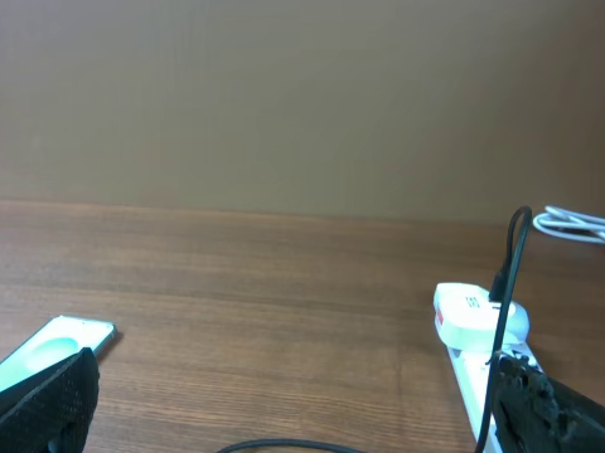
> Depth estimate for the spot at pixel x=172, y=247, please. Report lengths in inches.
21.2
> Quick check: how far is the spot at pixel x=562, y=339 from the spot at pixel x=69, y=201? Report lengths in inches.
27.9
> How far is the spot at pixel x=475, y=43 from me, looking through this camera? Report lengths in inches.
20.8
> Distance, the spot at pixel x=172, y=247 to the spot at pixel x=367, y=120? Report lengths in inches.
12.7
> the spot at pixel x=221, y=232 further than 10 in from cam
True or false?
true
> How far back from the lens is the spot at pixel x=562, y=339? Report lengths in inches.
15.6
